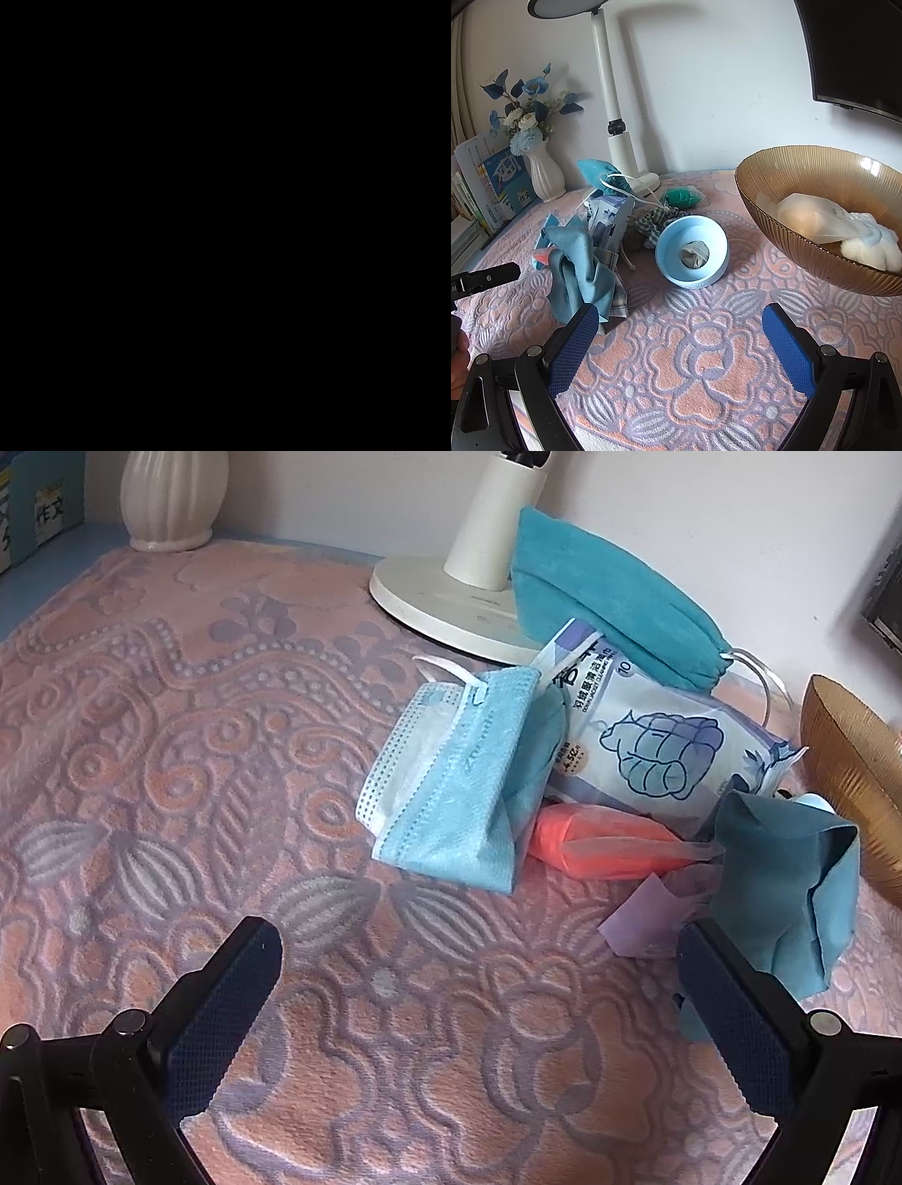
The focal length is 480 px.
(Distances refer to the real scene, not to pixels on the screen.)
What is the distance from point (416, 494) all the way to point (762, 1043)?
0.414 meters

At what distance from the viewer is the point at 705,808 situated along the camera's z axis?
17.8cm

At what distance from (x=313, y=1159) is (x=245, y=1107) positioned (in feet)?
0.075

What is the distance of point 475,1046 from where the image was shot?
0.134 meters

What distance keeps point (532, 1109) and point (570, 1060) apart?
0.87 inches

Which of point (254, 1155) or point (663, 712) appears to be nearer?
point (254, 1155)

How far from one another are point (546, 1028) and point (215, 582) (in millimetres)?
300

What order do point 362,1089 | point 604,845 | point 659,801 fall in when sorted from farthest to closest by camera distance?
point 659,801 → point 604,845 → point 362,1089

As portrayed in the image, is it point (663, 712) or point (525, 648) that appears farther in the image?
point (525, 648)

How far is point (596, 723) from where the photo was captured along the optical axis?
210 millimetres

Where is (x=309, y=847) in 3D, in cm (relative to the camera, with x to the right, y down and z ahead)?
(-4.9, 1.1, 16.1)

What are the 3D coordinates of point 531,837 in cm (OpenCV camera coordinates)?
(3.0, 0.8, 17.6)

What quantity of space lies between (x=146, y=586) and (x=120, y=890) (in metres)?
0.211

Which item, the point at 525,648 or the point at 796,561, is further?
the point at 796,561

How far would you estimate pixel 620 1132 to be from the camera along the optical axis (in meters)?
0.124

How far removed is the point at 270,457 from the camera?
0.288m

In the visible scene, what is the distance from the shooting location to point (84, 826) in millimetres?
131

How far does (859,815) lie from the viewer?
229mm

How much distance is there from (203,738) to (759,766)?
23.8 cm

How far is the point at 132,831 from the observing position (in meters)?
0.139

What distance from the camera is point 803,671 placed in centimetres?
45.5

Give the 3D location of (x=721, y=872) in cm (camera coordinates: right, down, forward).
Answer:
(8.9, 1.9, 13.9)

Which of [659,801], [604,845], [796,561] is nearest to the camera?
[604,845]
